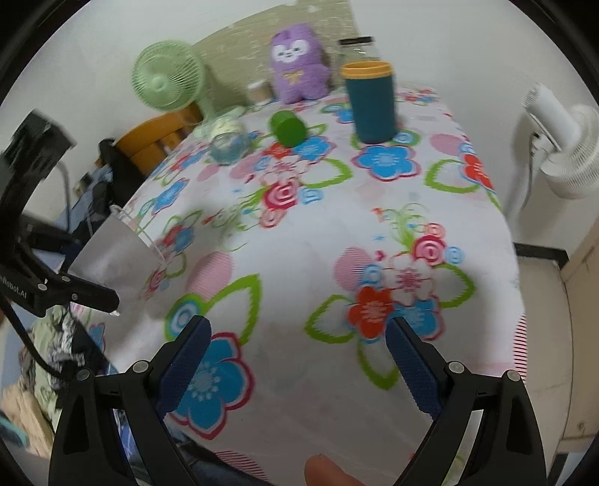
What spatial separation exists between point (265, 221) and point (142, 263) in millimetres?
129

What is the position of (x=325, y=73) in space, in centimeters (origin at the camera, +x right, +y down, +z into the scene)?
(6.4, -42.1, 41.0)

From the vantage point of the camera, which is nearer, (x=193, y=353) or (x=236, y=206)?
(x=193, y=353)

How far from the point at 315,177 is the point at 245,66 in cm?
53.9

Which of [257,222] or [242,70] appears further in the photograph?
[242,70]

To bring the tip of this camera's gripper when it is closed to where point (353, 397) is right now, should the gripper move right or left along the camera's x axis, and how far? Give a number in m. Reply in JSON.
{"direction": "right", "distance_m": 0.033}

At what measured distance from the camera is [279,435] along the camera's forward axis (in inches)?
4.53

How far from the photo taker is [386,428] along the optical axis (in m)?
0.101

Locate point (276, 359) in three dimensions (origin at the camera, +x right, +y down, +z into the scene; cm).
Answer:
(-1.5, 7.3, 14.9)

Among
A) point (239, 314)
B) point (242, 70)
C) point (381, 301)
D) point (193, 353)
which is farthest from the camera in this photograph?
point (242, 70)

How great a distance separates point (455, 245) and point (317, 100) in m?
0.465

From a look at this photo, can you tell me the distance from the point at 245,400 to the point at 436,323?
0.140 m

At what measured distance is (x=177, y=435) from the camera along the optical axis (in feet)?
0.410

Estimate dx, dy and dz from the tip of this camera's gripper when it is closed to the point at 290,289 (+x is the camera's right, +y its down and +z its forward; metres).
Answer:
(-0.007, -0.010, 0.050)

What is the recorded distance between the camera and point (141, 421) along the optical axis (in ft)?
0.128

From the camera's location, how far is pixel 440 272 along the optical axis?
147 mm

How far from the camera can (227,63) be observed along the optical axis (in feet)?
1.578

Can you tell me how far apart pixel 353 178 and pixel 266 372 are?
205mm

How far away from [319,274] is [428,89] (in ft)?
1.697

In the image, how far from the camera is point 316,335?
5.97 inches

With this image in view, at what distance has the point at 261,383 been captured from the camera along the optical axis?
0.141 meters

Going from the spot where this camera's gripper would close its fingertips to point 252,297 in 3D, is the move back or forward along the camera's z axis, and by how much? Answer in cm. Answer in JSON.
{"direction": "forward", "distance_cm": 5.7}

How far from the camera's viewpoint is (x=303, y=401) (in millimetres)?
126

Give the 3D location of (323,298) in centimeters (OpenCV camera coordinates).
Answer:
(1.9, 3.2, 16.6)

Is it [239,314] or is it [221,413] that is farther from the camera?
[239,314]

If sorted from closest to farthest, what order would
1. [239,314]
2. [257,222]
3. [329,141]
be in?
[239,314], [257,222], [329,141]

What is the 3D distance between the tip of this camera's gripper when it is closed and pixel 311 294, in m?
0.044
